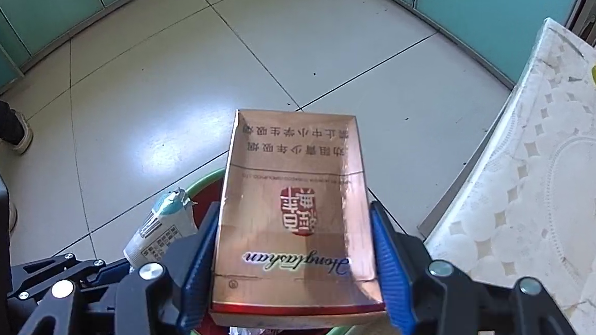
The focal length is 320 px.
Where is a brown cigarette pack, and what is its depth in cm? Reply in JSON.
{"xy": [294, 248], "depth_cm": 10.0}
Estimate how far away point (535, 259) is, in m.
0.10
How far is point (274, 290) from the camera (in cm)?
9.0
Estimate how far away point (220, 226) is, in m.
0.10
